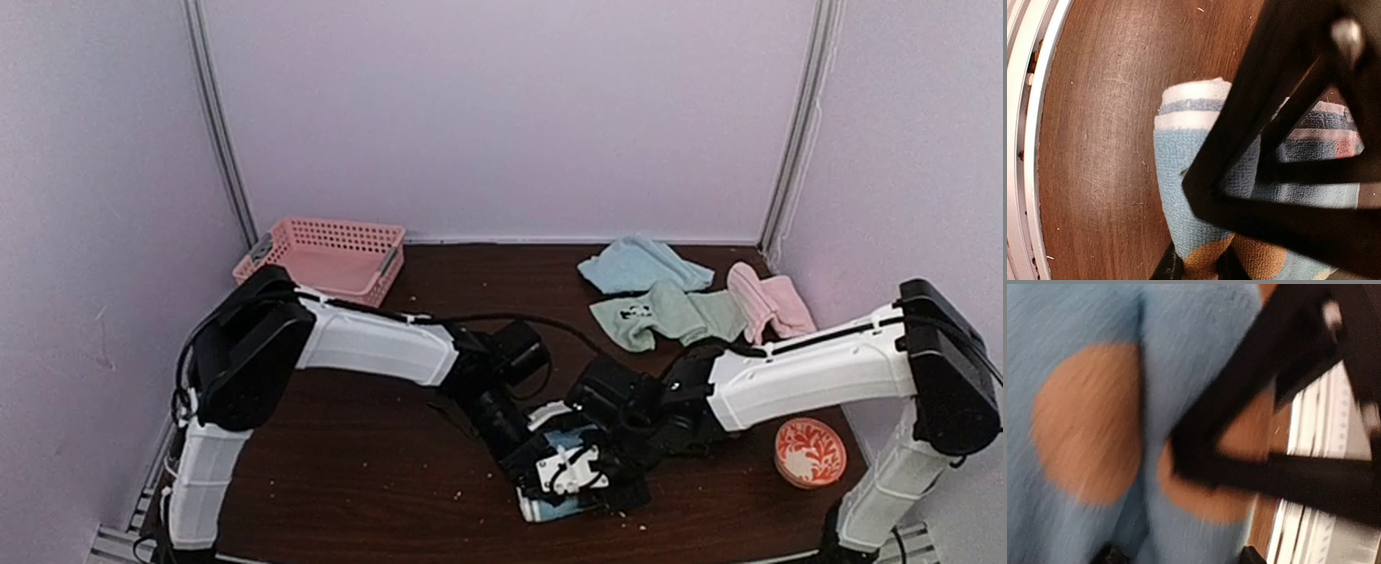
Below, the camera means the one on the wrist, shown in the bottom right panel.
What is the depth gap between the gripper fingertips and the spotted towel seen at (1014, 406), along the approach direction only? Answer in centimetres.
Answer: 0.6 cm
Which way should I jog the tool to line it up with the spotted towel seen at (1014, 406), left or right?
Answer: Left
